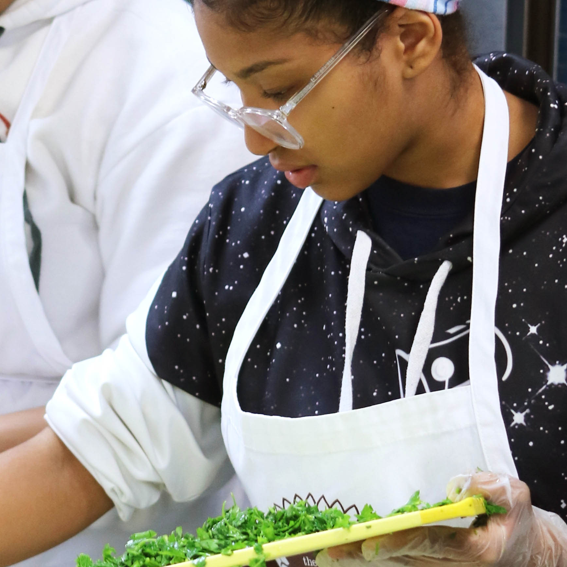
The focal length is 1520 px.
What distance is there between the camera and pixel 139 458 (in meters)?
1.68

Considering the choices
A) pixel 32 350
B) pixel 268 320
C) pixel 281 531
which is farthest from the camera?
pixel 32 350

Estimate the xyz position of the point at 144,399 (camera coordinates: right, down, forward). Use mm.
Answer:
(-154, 128, 1672)

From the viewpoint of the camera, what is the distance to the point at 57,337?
1.91m

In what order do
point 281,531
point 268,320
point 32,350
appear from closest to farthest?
point 281,531 → point 268,320 → point 32,350

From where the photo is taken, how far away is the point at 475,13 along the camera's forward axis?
7.95 feet

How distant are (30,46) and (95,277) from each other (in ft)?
1.02

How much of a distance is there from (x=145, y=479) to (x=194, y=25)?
59cm

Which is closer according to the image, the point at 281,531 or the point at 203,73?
the point at 281,531

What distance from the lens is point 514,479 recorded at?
135 centimetres

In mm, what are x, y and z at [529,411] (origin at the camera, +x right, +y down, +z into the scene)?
(229, 120, 1456)

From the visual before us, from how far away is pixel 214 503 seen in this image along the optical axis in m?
1.97

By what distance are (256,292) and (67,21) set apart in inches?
20.9

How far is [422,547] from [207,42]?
0.52 metres

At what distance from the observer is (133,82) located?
1.88 metres

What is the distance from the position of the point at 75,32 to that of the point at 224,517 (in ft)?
2.51

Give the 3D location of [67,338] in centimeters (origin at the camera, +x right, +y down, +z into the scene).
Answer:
(-28, 7, 193)

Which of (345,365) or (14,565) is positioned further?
(14,565)

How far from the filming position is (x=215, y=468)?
1.75 meters

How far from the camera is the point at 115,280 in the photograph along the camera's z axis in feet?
6.08

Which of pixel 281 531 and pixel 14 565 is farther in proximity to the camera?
pixel 14 565

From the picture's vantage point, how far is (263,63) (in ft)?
4.74

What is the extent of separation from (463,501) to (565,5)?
52.2 inches
